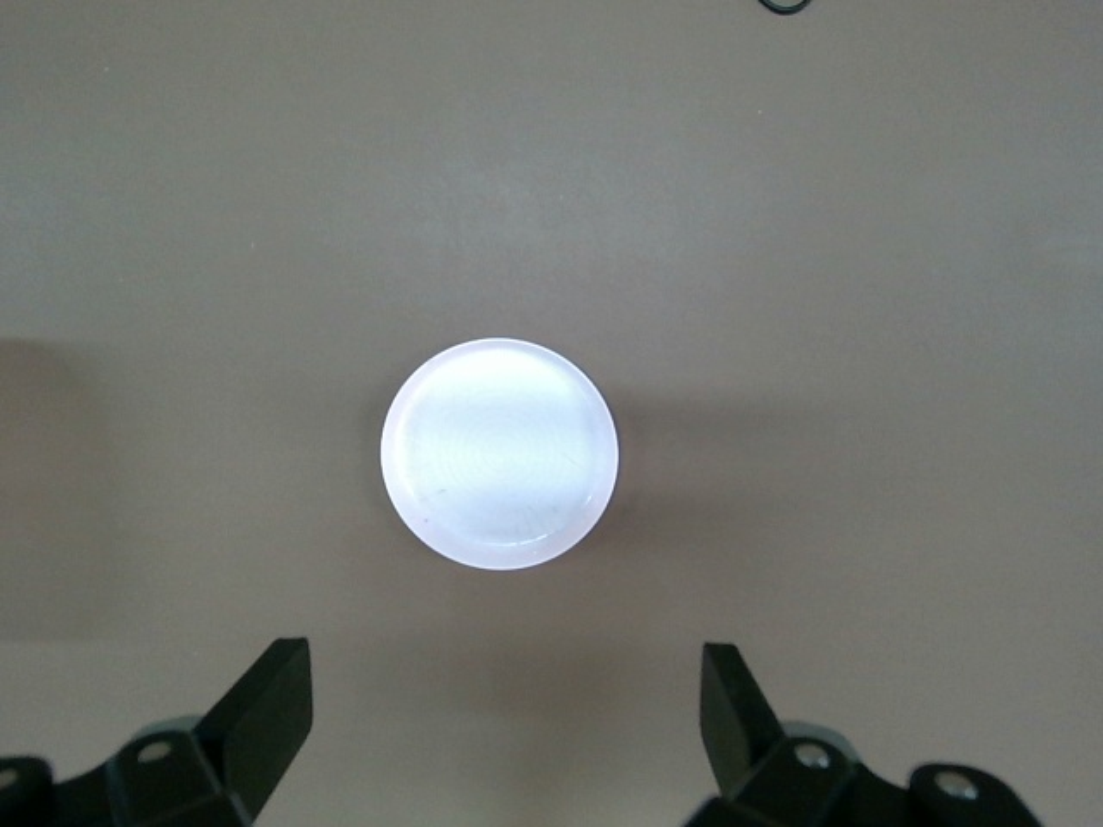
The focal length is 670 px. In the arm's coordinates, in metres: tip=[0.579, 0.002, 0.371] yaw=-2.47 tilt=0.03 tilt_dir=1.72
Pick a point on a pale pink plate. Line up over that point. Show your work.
Pale pink plate: pixel (497, 452)
Where the gripper would land: (544, 426)
Offset right in the picture ~ -0.037 m
Offset up in the picture ~ -0.021 m
Picture right, in the arm's axes = (cos(yaw), sin(yaw)) = (cos(-2.47), sin(-2.47)) = (-0.783, -0.622)
Picture up, in the arm's axes = (-sin(yaw), cos(yaw)) = (0.622, -0.783)
Move = offset right * picture right + offset up * picture up = -0.037 * (-0.783, -0.622) + (-0.021) * (0.622, -0.783) = (0.016, 0.039) m
Target = tip + move = (0.579, 0.002) + (0.016, 0.039) = (0.595, 0.041) m
Length of the move = sqrt(0.016**2 + 0.039**2) = 0.042 m
Lined up to begin with (within 0.02 m)? 0.042 >= 0.02, so no
